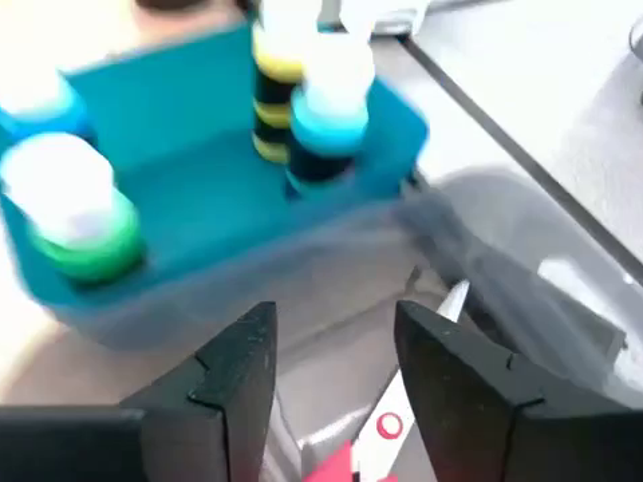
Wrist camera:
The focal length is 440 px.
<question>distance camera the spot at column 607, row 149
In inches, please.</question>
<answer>11.7 inches</answer>
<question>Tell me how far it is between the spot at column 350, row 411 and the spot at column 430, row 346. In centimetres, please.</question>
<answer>11.0 centimetres</answer>
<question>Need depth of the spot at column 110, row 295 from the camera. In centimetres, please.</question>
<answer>14.2 centimetres</answer>
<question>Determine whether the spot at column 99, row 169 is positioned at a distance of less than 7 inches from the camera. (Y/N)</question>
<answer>Y</answer>
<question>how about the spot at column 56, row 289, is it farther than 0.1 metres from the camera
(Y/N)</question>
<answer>Y</answer>
